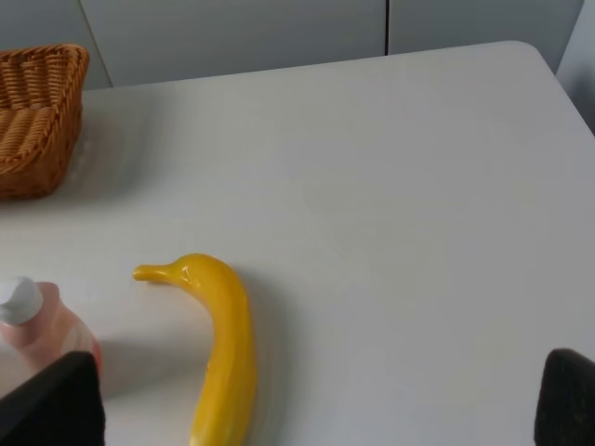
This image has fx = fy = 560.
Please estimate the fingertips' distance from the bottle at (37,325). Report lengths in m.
0.28 m

